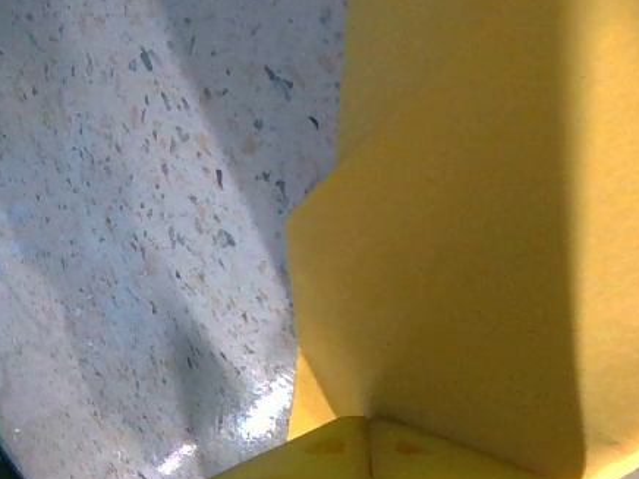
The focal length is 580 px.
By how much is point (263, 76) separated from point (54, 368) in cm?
18.7

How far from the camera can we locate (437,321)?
0.072m

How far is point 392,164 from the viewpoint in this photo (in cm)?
7.0

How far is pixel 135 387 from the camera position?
0.561ft

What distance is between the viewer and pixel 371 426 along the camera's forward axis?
0.279ft

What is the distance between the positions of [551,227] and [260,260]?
0.058 meters

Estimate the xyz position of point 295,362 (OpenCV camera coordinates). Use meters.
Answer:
(-0.004, 0.022, 0.105)

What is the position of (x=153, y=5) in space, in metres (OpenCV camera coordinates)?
(-0.030, -0.043, 0.107)

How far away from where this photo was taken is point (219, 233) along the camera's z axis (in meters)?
0.112

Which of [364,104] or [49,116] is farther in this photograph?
[49,116]

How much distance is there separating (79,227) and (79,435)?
4.21 inches

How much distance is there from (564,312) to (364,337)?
3.2 centimetres

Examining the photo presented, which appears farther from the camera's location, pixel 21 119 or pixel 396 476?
pixel 21 119

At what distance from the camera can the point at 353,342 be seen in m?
0.086

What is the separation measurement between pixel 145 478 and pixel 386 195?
0.509ft

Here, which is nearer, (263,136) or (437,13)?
(437,13)

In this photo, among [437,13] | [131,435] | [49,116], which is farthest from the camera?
[131,435]

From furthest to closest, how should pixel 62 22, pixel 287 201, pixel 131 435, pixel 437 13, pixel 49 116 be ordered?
pixel 131 435, pixel 49 116, pixel 62 22, pixel 287 201, pixel 437 13

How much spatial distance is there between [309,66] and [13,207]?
16.8 centimetres

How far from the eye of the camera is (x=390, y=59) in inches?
2.66

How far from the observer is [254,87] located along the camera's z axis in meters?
0.092

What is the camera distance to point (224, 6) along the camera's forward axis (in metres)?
0.092

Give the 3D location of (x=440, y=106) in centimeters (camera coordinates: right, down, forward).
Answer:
(1.3, -1.5, 6.3)
